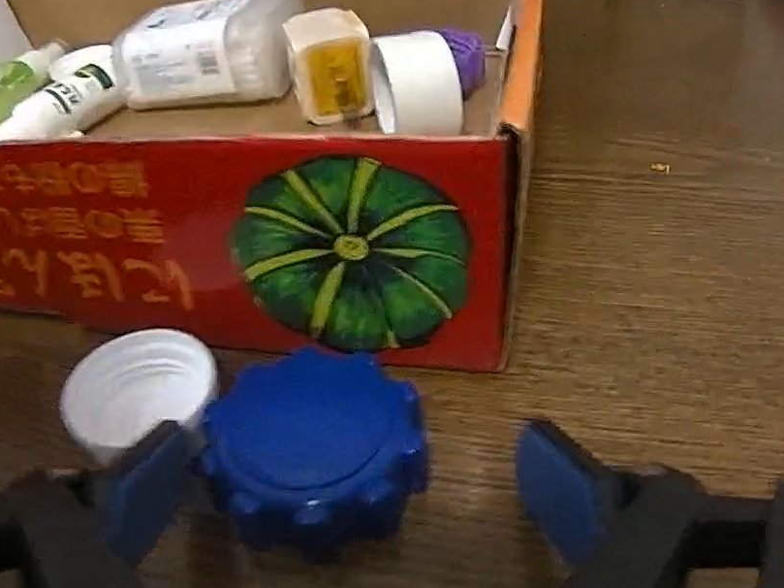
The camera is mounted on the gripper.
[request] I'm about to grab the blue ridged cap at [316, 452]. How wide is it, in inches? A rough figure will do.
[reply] 2 in
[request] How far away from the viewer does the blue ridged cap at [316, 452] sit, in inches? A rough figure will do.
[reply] 6 in
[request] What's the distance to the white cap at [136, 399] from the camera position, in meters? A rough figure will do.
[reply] 0.18 m
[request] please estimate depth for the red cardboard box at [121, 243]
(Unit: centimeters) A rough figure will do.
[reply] 18 cm
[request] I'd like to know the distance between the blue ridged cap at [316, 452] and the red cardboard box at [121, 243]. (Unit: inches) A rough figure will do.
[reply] 3 in
